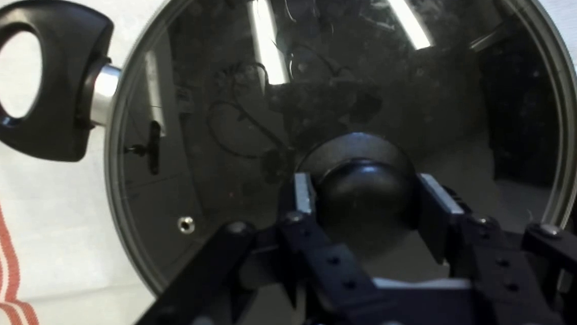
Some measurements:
From the camera's viewpoint, is the surface at (42, 112) closer in than the surface at (533, 317)? True or false?
false
Between the surface at (110, 281) and the surface at (199, 223), how far is it in millimetres? Just the number.
197
Which sits further from the lens, the surface at (117, 9) or the surface at (110, 281)?
surface at (110, 281)
